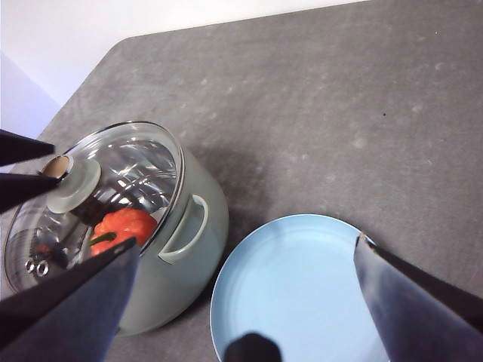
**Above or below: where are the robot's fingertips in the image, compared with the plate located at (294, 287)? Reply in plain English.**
The robot's fingertips appear above the plate located at (294, 287) in the image.

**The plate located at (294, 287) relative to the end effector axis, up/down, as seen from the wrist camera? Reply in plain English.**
Target offset 18 centimetres down.

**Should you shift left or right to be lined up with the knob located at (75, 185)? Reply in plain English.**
Hmm, left.

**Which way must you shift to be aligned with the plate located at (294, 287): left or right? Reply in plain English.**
Right for the plate located at (294, 287).

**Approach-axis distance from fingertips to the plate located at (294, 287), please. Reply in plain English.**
Something like 20 centimetres.

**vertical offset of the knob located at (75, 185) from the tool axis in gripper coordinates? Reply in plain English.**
Shift 6 centimetres down.

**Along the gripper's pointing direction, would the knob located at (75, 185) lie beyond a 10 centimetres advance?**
yep

